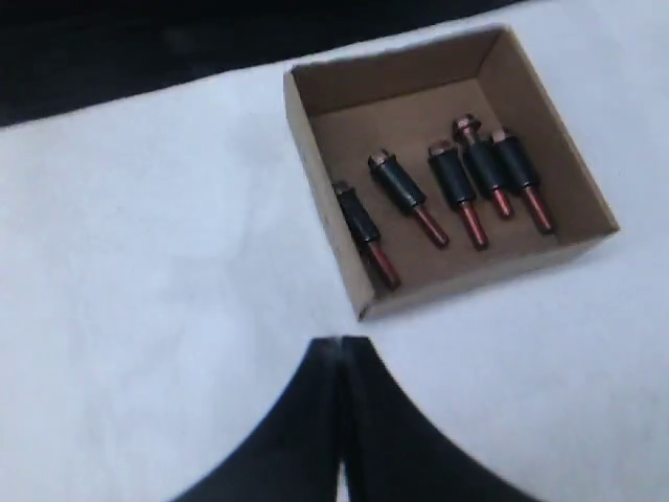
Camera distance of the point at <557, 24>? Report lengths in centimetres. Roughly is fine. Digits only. 39
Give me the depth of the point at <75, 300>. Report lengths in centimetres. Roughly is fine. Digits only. 30
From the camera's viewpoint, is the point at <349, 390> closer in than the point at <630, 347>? Yes
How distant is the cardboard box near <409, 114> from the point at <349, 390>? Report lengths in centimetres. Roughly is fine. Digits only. 29
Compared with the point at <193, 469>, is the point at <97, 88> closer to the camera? No
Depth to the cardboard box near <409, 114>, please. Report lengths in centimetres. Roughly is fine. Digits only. 36
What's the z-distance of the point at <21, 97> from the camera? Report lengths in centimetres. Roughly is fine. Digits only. 34
